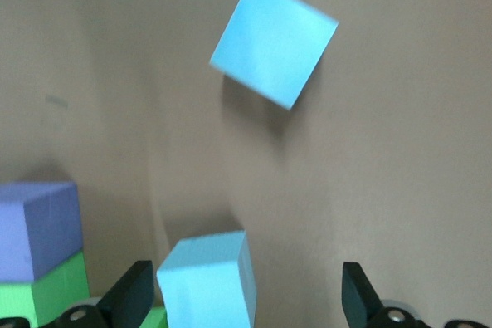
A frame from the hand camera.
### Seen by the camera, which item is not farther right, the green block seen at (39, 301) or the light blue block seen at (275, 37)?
the green block

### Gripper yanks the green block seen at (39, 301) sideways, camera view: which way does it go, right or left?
right

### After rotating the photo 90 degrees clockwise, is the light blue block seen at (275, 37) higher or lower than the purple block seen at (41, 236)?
lower

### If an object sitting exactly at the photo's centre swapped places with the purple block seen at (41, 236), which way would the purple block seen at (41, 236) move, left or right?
right

